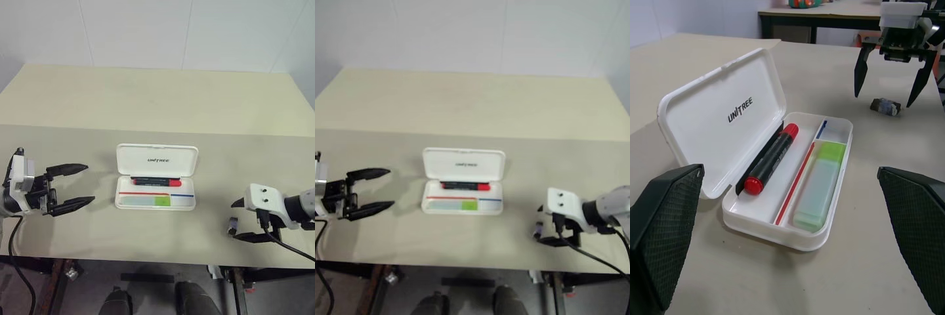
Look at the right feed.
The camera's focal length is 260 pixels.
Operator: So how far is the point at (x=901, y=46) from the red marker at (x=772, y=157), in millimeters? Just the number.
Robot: 205
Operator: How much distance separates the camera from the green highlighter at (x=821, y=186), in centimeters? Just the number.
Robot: 22.2
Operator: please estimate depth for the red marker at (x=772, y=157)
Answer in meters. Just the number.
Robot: 0.246
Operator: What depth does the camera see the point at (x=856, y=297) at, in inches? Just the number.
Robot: 6.3
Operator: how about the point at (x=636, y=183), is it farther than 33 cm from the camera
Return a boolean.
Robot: false
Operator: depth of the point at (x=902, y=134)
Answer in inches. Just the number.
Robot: 12.9
